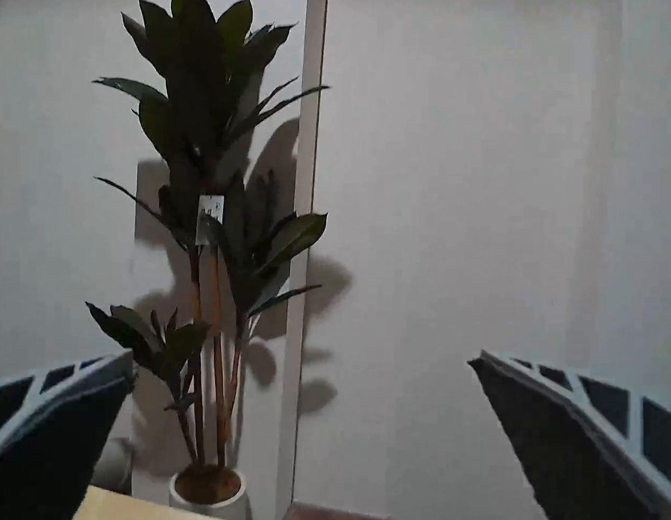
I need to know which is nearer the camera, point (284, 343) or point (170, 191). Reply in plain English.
point (170, 191)
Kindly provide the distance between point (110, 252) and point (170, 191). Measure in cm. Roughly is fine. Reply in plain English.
My estimate is 65 cm.
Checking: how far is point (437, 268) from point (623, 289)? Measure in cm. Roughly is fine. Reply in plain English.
I'd say 50 cm.
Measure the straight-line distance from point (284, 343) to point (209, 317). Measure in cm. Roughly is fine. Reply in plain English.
23 cm or so.
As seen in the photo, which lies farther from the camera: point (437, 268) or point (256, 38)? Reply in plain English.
Point (437, 268) is the farther one.
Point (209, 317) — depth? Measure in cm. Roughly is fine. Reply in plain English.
Maybe 144 cm.
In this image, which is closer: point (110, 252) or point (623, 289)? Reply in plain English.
Point (623, 289) is closer to the camera.
